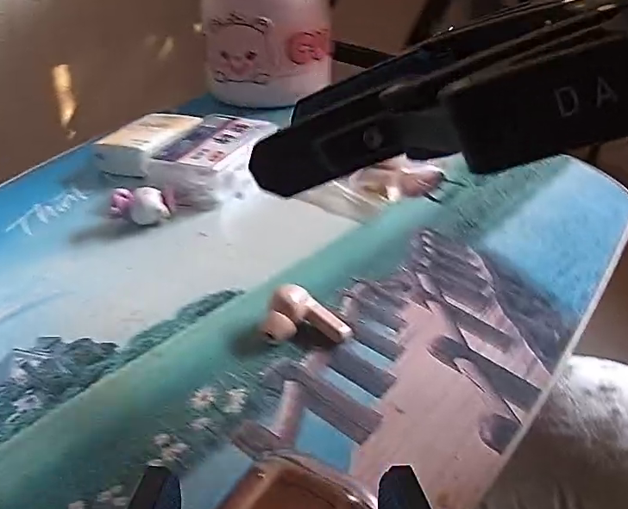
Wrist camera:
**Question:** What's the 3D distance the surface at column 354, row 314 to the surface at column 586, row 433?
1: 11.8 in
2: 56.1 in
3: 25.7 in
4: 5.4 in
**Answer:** 4

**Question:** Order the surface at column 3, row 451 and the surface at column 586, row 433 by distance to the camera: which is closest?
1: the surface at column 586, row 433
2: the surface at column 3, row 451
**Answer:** 2

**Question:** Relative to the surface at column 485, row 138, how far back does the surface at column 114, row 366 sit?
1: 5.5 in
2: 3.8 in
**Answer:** 2

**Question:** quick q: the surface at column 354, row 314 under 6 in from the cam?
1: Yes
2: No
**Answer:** 2

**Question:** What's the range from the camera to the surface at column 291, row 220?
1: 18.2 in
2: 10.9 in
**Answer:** 2

